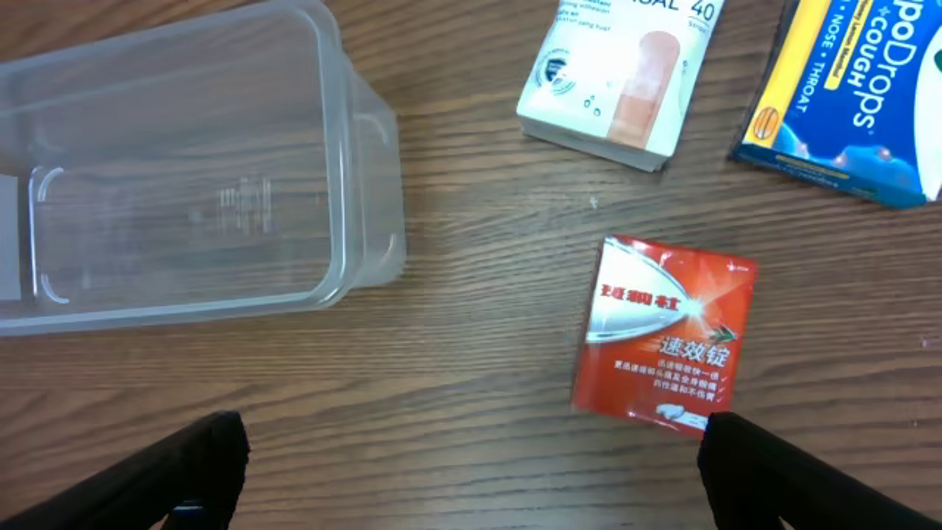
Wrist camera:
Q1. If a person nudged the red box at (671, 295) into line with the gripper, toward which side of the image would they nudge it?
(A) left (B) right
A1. (A) left

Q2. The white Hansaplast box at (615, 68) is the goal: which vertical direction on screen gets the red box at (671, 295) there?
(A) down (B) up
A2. (B) up

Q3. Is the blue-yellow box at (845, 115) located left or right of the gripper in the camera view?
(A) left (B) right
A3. (B) right

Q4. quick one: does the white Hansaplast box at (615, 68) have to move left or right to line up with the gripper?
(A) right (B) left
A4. (B) left

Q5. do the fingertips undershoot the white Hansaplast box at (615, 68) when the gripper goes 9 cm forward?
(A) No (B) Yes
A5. (B) Yes

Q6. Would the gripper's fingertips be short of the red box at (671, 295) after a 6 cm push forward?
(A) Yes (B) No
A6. (A) Yes

